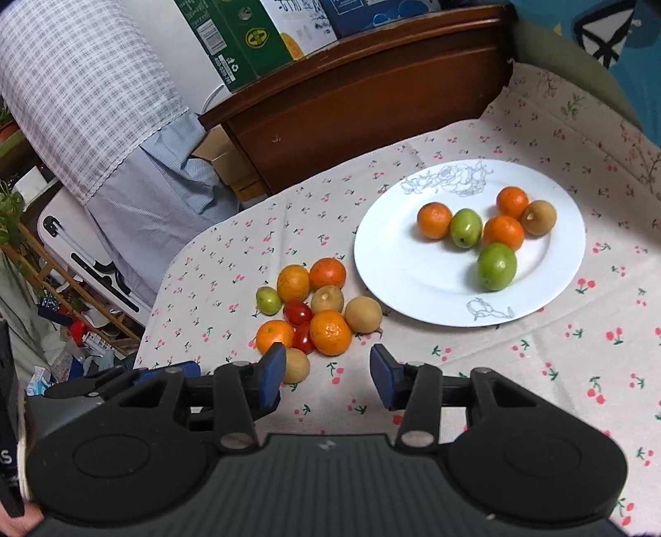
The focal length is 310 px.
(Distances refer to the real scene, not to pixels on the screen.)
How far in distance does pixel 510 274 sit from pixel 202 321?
0.31 m

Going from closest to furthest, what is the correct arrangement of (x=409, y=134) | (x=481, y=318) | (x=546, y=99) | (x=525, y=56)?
1. (x=481, y=318)
2. (x=546, y=99)
3. (x=525, y=56)
4. (x=409, y=134)

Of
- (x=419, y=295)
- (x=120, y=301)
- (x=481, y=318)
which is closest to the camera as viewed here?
(x=481, y=318)

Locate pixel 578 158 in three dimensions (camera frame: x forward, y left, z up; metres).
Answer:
(0.220, -0.260, 0.125)

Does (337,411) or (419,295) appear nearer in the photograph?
(337,411)

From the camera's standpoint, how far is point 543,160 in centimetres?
26.3

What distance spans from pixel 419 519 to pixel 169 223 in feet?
2.40

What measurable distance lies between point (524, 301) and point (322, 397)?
0.508 ft

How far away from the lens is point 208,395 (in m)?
0.09

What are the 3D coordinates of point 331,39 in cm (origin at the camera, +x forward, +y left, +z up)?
(49.7, -0.9, 49.4)

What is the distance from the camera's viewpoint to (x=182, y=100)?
647 millimetres

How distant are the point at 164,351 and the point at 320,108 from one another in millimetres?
393

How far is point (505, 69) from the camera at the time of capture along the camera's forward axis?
0.30 meters

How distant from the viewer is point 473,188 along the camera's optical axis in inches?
10.98

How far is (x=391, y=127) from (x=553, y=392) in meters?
0.40

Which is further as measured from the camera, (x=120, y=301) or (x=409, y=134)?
(x=120, y=301)

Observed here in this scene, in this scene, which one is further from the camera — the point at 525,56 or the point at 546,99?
the point at 525,56

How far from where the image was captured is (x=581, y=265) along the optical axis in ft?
0.57

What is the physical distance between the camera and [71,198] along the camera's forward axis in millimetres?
609

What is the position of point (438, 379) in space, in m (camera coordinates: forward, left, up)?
(0.085, -0.034, -0.031)

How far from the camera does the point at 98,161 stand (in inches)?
19.78

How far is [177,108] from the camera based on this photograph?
0.61 m

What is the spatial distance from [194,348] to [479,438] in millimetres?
316
